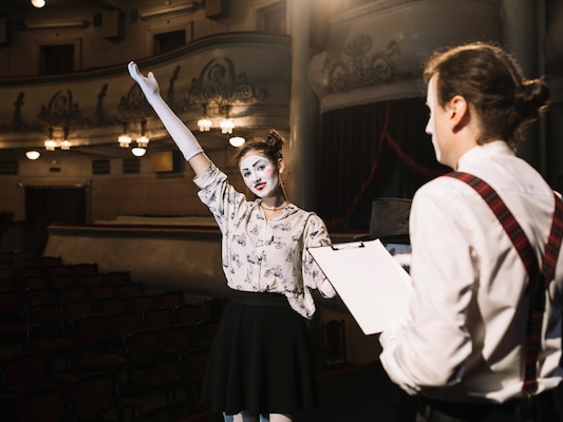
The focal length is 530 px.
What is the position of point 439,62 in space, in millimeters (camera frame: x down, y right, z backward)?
(-343, 366, -1214)

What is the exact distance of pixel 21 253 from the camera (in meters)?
10.8

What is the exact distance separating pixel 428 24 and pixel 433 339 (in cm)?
694

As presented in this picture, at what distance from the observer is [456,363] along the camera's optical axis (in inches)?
39.9

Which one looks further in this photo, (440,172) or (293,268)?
(440,172)

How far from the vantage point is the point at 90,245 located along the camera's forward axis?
10491 millimetres

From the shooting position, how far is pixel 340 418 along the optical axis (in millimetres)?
3354

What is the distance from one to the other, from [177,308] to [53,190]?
34.9 ft

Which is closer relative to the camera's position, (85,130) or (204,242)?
(204,242)

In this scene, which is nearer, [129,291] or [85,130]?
[129,291]

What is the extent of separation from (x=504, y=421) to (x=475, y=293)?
0.31 meters

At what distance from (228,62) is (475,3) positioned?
4569mm

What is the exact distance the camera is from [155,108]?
216cm

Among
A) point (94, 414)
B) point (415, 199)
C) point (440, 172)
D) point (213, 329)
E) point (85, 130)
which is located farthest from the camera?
point (85, 130)

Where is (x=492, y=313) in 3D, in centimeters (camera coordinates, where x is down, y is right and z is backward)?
(21, 43, -107)

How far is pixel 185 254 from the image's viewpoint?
8.87m

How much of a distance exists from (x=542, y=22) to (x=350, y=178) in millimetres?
3313

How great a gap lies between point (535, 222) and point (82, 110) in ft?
42.4

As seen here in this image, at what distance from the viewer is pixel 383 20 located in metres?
7.58

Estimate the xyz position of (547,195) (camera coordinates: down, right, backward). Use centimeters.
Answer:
(-3, 58, -116)

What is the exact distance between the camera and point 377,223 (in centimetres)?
210

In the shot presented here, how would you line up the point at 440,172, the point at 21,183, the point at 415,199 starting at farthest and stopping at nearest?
the point at 21,183, the point at 440,172, the point at 415,199

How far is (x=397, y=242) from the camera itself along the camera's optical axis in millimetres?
1977
